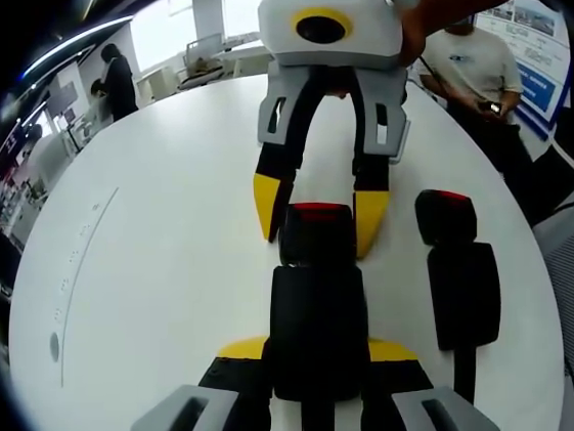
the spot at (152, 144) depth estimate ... 0.326m
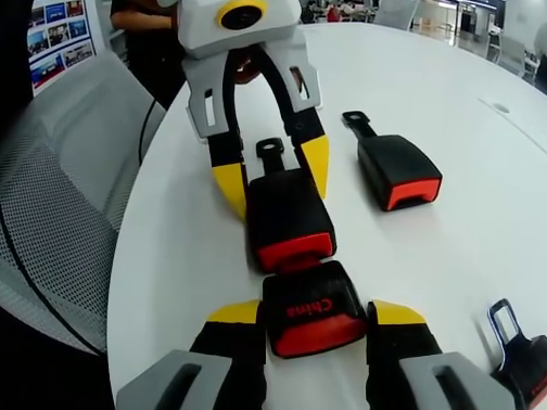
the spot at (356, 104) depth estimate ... 0.291m
